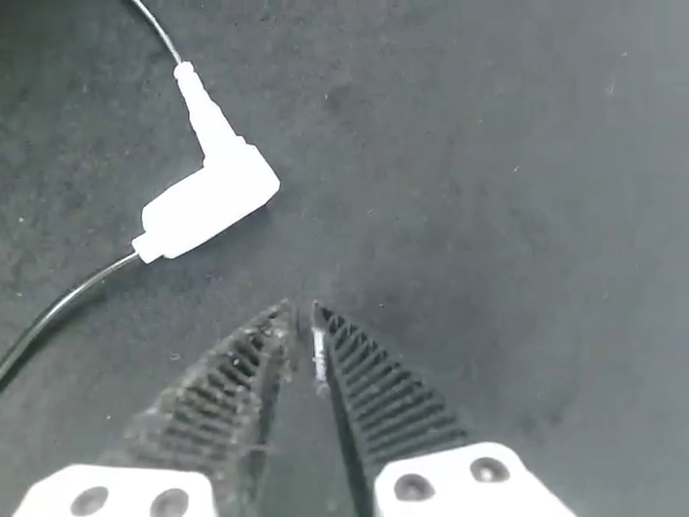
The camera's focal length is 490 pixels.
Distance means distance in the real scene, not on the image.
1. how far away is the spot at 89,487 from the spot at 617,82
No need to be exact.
13 inches.
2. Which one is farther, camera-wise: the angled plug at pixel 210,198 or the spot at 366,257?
The spot at 366,257.
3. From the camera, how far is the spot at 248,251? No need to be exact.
8 inches.
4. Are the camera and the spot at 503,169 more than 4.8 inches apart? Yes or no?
Yes.
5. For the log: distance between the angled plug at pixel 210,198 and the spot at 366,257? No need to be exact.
3 inches.
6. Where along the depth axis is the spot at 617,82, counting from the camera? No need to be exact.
12 inches.
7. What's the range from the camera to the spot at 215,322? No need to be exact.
8 inches.
